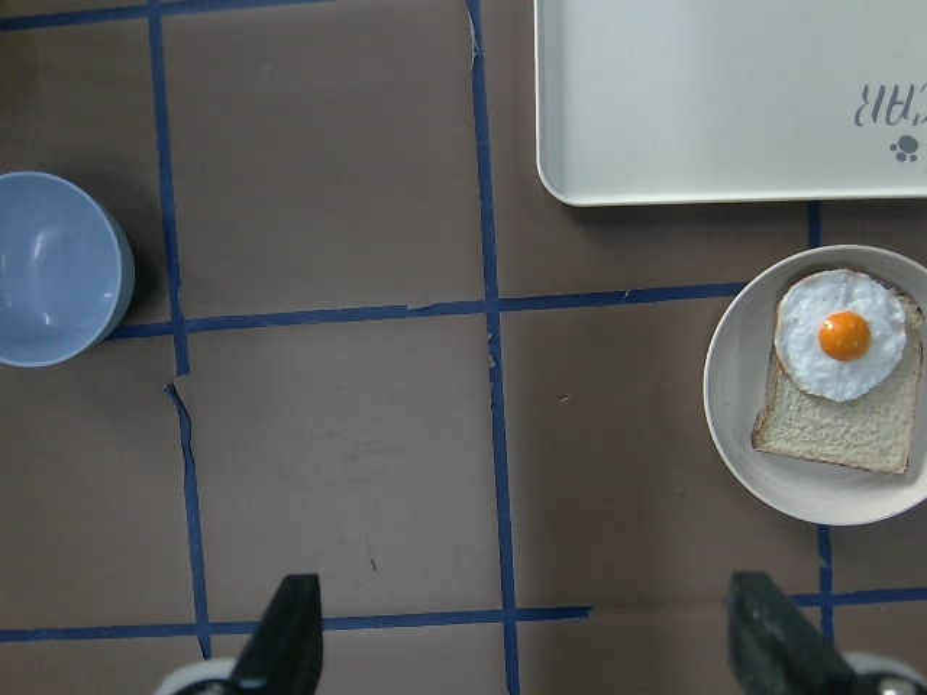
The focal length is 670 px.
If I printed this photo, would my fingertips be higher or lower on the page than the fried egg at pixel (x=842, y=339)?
lower

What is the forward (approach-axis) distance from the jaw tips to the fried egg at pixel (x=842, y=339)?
30.9 centimetres

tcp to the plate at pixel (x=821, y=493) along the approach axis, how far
32.6 centimetres

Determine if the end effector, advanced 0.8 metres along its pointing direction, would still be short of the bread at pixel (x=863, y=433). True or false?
false

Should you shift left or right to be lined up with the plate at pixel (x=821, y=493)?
right

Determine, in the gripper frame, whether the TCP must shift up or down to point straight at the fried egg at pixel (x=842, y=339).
up

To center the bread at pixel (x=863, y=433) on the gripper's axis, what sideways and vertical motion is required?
right: 26.9 centimetres, down: 3.9 centimetres

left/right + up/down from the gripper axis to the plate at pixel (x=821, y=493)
right: 24.5 centimetres, down: 8.4 centimetres

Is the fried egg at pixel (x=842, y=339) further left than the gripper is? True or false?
false

